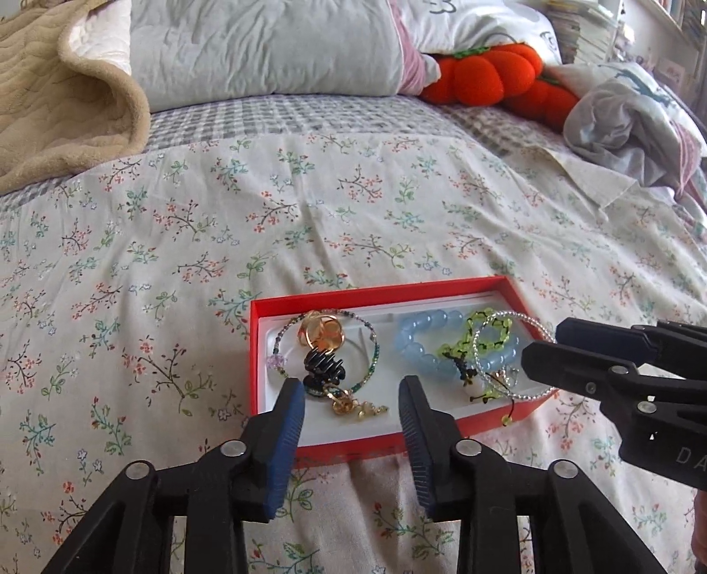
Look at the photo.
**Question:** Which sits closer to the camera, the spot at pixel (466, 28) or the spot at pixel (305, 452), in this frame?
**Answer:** spot at pixel (305, 452)

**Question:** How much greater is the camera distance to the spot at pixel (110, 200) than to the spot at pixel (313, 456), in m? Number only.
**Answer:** 0.159

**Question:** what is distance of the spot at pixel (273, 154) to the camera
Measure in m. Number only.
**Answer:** 0.372

